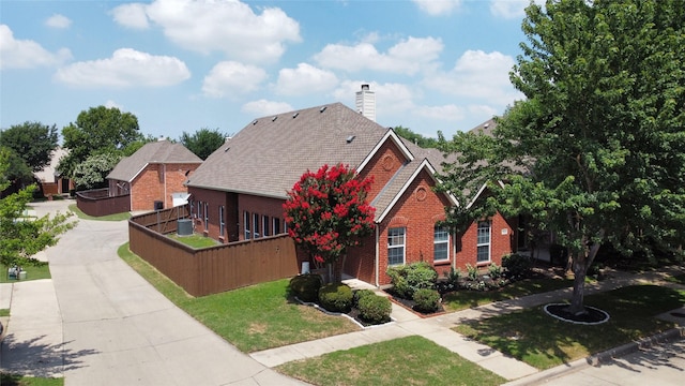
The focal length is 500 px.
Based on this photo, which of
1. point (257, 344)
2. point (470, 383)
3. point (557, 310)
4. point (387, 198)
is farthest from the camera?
point (387, 198)

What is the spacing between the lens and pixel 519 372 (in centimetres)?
1135

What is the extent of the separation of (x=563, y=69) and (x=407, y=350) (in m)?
8.10

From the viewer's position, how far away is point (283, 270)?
1911 cm

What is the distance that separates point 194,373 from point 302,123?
18.9 meters

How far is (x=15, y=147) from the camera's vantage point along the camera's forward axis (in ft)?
220

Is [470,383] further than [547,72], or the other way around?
[547,72]

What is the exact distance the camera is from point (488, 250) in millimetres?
21094

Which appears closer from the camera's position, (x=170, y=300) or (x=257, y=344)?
(x=257, y=344)

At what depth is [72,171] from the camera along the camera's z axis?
222 ft

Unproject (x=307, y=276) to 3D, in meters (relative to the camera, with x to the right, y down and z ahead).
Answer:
(-1.18, 2.80, 16.83)

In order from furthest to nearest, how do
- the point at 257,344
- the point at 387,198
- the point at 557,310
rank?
the point at 387,198
the point at 557,310
the point at 257,344

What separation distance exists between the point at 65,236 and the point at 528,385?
102 feet

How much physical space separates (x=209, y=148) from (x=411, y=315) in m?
55.2

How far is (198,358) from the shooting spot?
39.2ft

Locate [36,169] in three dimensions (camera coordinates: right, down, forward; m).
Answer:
(-43.14, -3.25, 70.31)

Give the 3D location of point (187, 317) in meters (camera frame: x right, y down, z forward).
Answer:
(-4.72, 3.81, 15.21)

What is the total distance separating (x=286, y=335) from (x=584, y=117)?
9.88 m

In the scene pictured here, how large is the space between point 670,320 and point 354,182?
10.6 m

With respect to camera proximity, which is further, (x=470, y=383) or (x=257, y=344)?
(x=257, y=344)

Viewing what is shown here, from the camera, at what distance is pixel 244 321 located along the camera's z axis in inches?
573

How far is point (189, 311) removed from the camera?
15734 millimetres

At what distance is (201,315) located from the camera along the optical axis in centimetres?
1522
